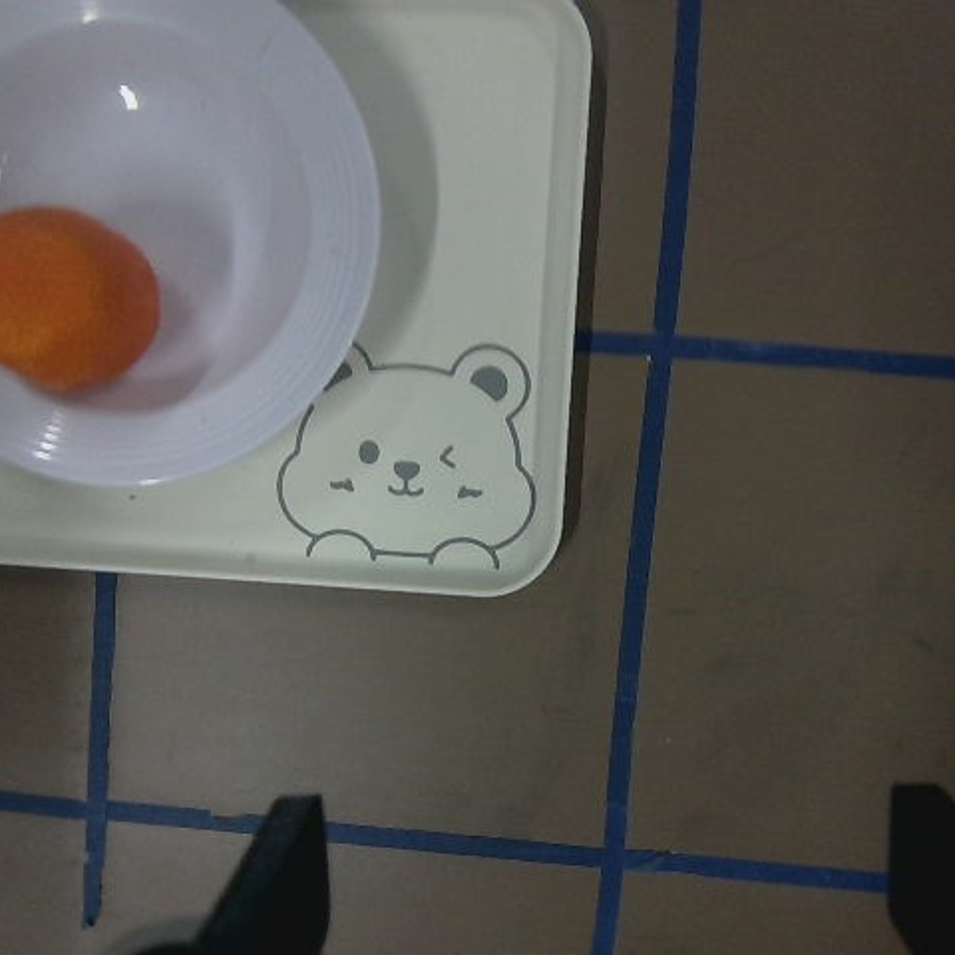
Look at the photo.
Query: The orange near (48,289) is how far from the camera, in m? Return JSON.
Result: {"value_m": 0.353}
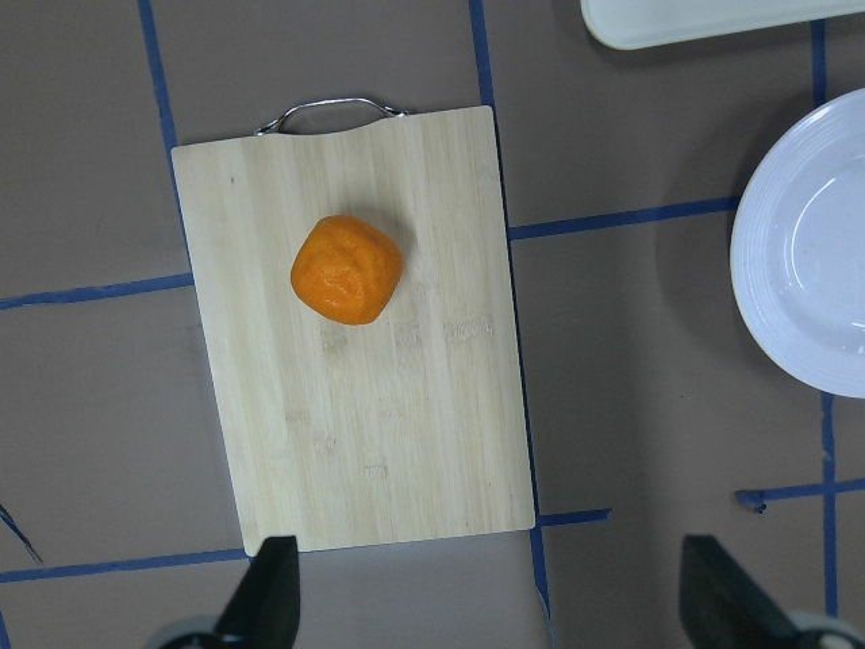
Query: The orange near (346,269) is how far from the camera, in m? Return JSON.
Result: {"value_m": 0.406}
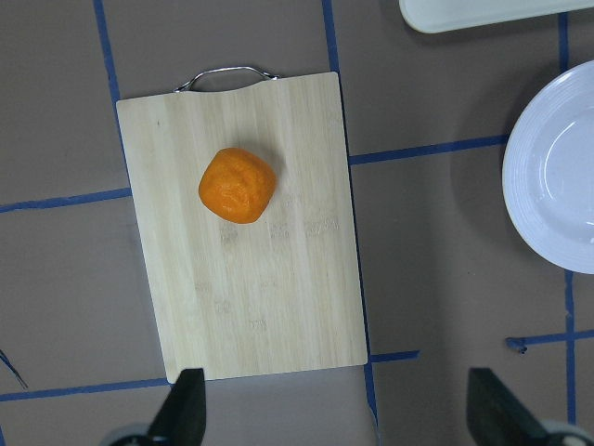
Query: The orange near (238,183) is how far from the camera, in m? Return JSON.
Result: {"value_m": 0.403}
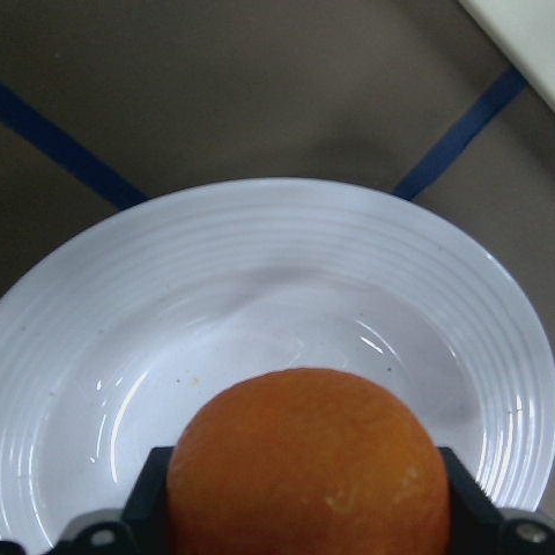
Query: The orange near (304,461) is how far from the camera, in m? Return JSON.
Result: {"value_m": 0.128}
